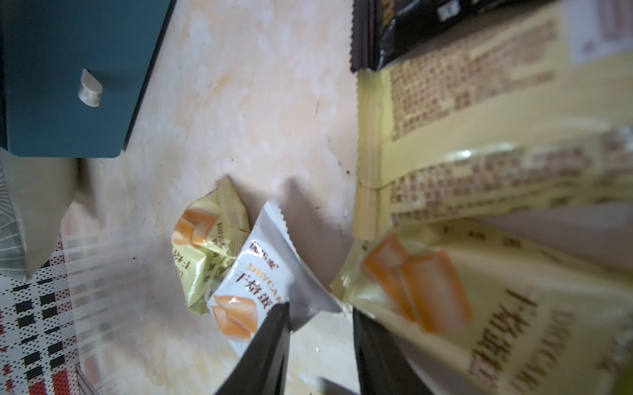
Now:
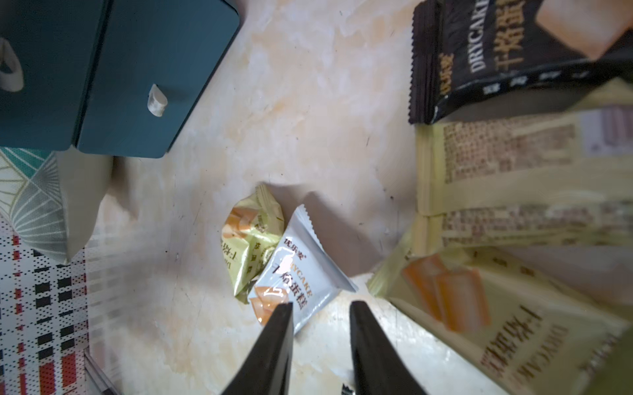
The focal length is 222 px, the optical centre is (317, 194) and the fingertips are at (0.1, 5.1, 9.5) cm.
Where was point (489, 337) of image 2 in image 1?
[475, 337]
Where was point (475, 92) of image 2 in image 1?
[429, 17]
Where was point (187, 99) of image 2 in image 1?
[130, 87]
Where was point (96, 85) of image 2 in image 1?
[10, 73]
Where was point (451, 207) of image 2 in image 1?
[399, 172]
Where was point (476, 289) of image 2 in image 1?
[449, 276]
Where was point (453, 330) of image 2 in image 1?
[430, 332]
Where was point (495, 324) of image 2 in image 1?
[479, 318]
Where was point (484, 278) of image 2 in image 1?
[456, 260]
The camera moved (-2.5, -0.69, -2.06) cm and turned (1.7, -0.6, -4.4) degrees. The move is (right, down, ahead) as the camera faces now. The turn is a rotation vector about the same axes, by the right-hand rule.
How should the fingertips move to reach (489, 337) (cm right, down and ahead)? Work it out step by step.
In image 1: (475, 337)
Lens distortion: small
Without the rotation = (475, 337) rotated by (-1.7, 0.6, 4.4) degrees = (470, 360)
Shift in y = 360 − 337 = 23 px
Pixels from centre = 360 − 194 = 166 px
Depth = (focal length × move down − pixels from centre × move ahead) / shift = (222 × (-0.69) − 166 × (-2.06)) / 23 = (-153.18 − (-341.96)) / 23 = 188.78 / 23 = 8.2 cm
Right of the camera ≈ 6.4 cm
Down from the camera ≈ 5.0 cm
Offset = (right, down, depth) − fingertips = (6.4, 5.0, 8.2) − (0.1, 5.1, 9.5) = (6.3, -0.1, -1.3) cm
Is that point where the fingertips would close? no
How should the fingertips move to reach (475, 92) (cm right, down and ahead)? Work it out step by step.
In image 1: (429, 17)
Lens distortion: small
Without the rotation = (429, 17) rotated by (-1.7, 0.6, 4.4) degrees = (442, 36)
Shift in y = 36 − 92 = -56 px
Pixels from centre = 36 − 194 = -158 px
Depth = (focal length × move down − pixels from centre × move ahead) / shift = (222 × (-0.69) − (-158) × (-2.06)) / (-56) = (-153.18 − 325.48) / (-56) = -478.66 / (-56) = 8.5 cm
Right of the camera ≈ 6.1 cm
Down from the camera ≈ -3.7 cm
Offset = (right, down, depth) − fingertips = (6.1, -3.7, 8.5) − (0.1, 5.1, 9.5) = (6.0, -8.8, -1.0) cm
Is that point where the fingertips would close? no
